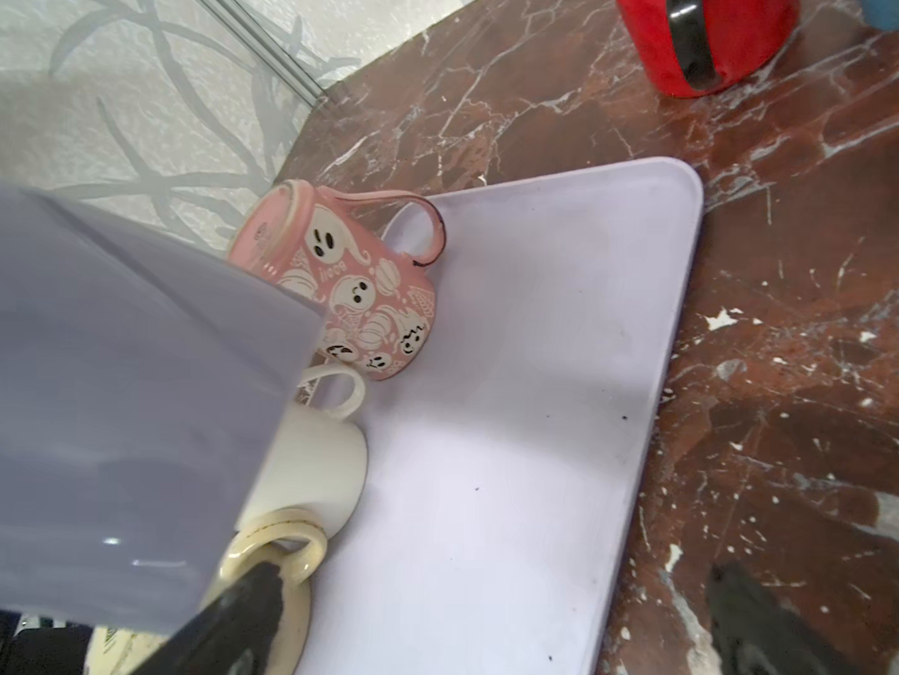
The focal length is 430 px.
> Would a block dropped immediately to the image-right of the beige mug at 121,647 crowd the space between the beige mug at 121,647 and the pink ghost-print mug at 299,244?
Yes
> To crop away whatever lies beyond the beige mug at 121,647, on the side opposite the pink ghost-print mug at 299,244, which edge of the image would you trim, left or right?
Left
